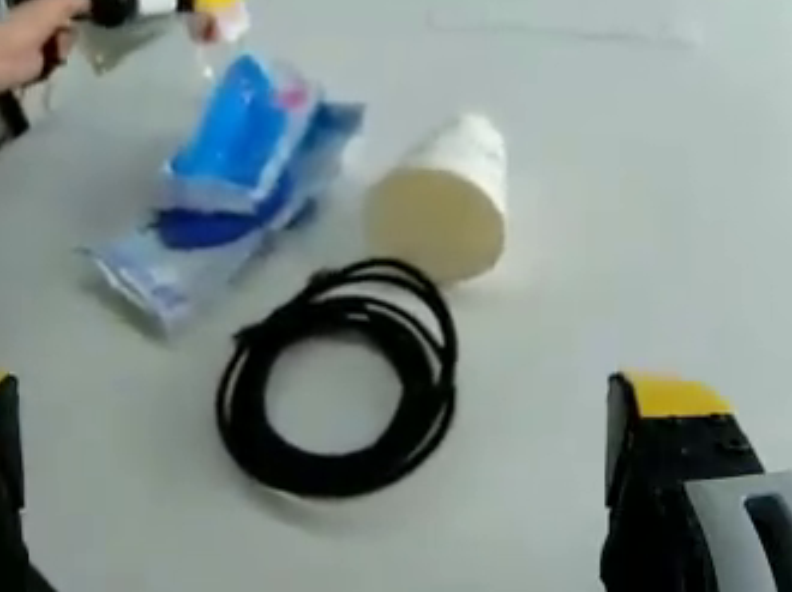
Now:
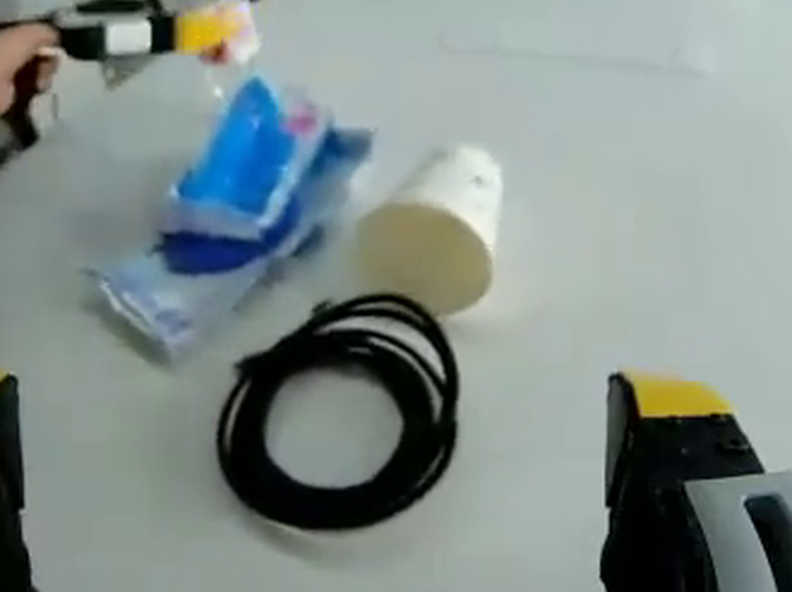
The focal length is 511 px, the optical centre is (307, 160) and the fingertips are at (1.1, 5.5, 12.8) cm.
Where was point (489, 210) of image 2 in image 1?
[497, 178]
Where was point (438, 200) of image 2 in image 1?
[449, 166]
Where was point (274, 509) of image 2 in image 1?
[274, 477]
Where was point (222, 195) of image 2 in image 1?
[214, 170]
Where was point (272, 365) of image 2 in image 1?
[268, 335]
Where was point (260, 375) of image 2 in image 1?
[257, 345]
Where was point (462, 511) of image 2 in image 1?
[462, 480]
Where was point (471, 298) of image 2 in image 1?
[482, 266]
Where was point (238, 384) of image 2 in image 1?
[236, 355]
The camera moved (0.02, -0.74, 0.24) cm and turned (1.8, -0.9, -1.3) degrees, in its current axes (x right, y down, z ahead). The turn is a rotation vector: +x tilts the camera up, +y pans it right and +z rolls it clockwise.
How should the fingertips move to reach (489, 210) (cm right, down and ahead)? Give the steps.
In image 1: (497, 178)
Lens distortion: too large to triangulate
Estimated depth ≈ 23.7 cm
Right of the camera ≈ 8.9 cm
Down from the camera ≈ 2.4 cm
Offset = (right, down, depth) − fingertips = (8.9, 2.4, 23.7) − (1.1, 5.5, 12.8) = (7.8, -3.1, 10.9) cm
If I closed now, would that point be between the fingertips? no
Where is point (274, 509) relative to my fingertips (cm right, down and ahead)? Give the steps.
In image 1: (274, 477)
Lens distortion: too large to triangulate
Estimated depth ≈ 16.5 cm
Right of the camera ≈ -1.3 cm
Down from the camera ≈ 13.6 cm
Offset = (right, down, depth) − fingertips = (-1.3, 13.6, 16.5) − (1.1, 5.5, 12.8) = (-2.4, 8.1, 3.7) cm
If I closed now, would that point be between the fingertips? no
